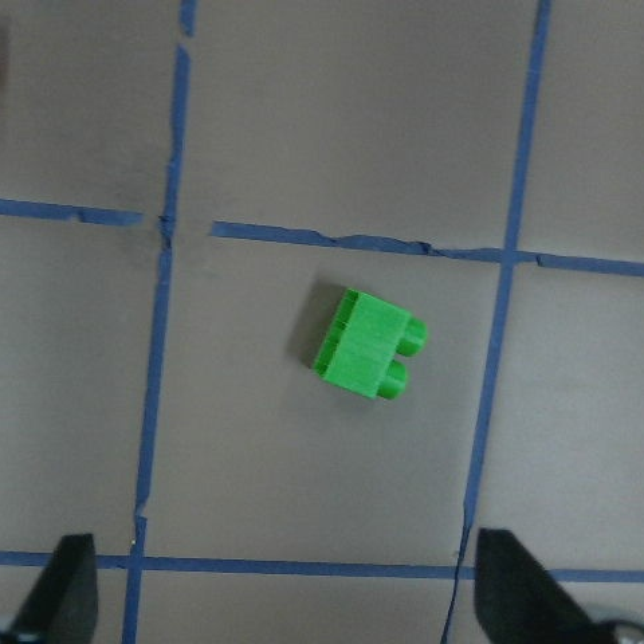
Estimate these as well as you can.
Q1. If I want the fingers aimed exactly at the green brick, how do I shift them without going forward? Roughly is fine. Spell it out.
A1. Right: seven centimetres, up: three centimetres

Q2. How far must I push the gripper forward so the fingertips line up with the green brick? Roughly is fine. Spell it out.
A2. Twenty-five centimetres

